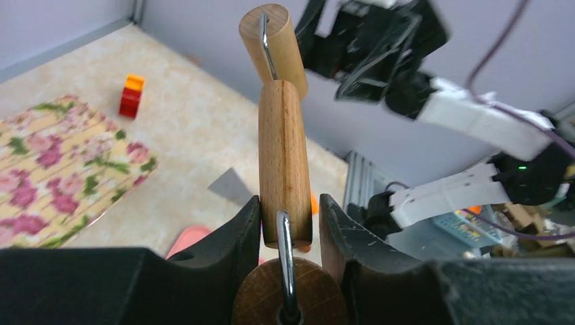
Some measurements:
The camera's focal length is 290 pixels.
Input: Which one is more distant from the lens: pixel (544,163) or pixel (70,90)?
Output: Pixel (70,90) sits farther back.
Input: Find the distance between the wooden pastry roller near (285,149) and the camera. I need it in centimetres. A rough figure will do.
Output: That's 14 cm.
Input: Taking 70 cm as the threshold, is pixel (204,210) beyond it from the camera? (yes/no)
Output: No.
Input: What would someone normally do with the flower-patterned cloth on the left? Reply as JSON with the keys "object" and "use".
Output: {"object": "floral cloth", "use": "covering a surface or wiping and drying things"}
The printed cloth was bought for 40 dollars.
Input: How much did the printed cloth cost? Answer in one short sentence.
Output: The printed cloth cost 40 dollars.
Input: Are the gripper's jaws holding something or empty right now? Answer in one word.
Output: Holding
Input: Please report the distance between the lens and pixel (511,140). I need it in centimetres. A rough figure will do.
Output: That's 44 cm.
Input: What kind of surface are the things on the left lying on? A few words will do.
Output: A pale tabletop
